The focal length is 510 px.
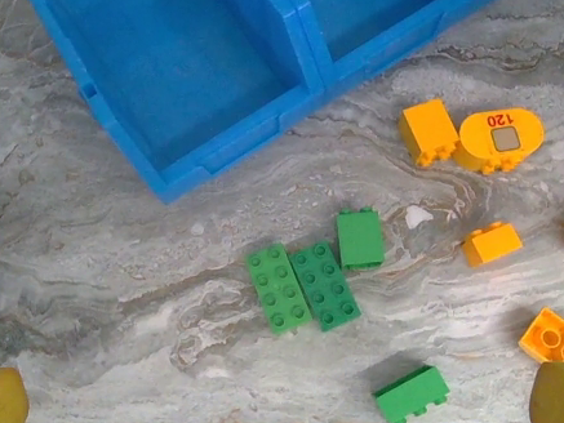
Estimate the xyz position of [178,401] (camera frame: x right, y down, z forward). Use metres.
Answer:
(-0.080, 0.147, 0.390)

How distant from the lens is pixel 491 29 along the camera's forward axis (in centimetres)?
45.0

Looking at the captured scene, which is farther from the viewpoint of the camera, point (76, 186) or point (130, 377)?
point (76, 186)

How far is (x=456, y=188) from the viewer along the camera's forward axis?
1.366 feet

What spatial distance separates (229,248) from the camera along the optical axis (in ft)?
1.370

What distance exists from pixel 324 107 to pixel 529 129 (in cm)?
16.4

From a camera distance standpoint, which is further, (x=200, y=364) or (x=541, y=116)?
(x=541, y=116)

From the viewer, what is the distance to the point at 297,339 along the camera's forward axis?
395 mm

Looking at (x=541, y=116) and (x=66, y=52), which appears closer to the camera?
(x=66, y=52)

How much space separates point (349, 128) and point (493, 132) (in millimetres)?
115

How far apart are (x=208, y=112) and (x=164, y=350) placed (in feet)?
0.670

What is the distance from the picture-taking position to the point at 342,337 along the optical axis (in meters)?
0.394

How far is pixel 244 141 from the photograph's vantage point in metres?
0.391

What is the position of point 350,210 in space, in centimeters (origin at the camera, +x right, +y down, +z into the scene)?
(5.6, -0.1, 41.8)

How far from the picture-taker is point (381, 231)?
412 millimetres

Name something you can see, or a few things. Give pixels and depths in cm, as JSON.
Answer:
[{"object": "green bricks", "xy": [300, 285], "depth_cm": 39.0}]

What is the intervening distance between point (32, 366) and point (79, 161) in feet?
0.581

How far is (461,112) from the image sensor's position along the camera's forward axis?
1.419ft
